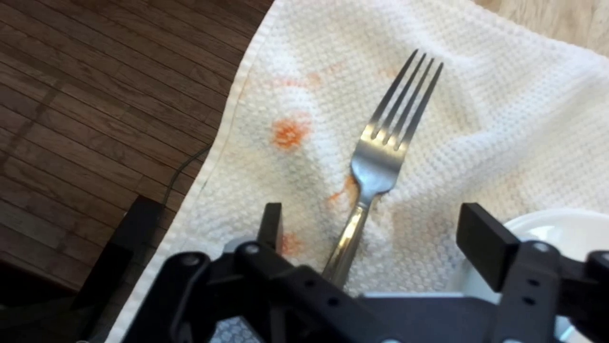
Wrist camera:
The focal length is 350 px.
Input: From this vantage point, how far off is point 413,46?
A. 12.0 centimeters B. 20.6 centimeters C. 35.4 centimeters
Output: B
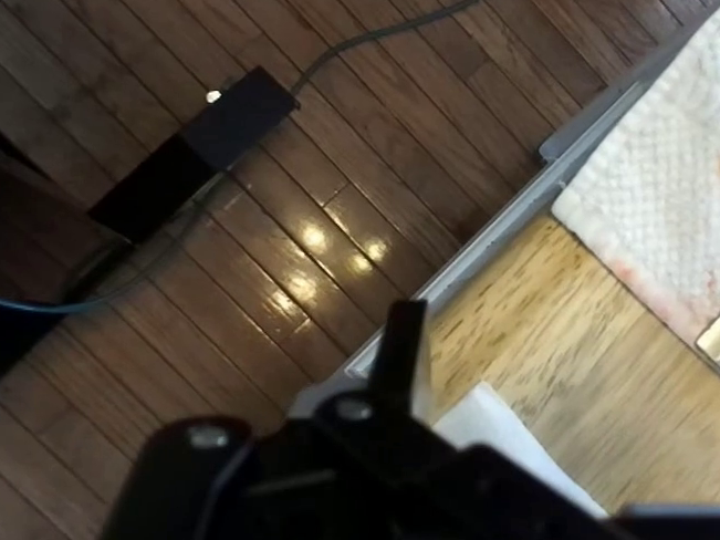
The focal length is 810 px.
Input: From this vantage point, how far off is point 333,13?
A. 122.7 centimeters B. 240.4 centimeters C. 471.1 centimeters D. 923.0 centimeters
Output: A
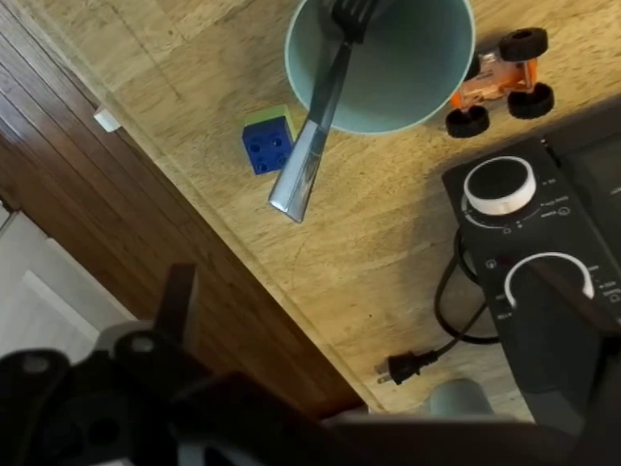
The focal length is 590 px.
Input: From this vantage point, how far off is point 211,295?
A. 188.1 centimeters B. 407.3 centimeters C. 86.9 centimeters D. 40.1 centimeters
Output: A
